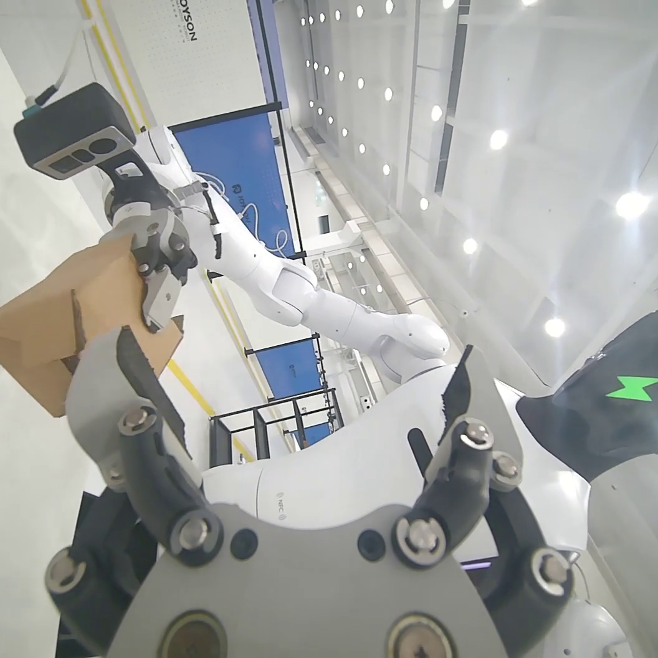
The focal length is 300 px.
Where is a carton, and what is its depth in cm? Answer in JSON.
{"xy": [43, 324], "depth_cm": 16.4}
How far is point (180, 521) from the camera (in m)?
0.059
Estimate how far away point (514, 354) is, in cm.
443.7
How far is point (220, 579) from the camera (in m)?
0.053
